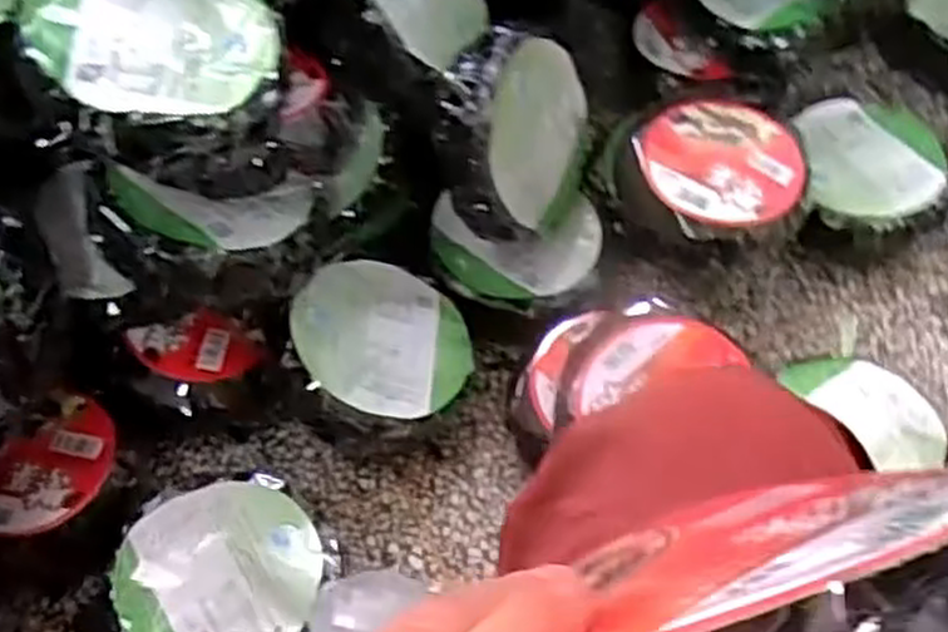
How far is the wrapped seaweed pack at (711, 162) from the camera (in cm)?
88.7
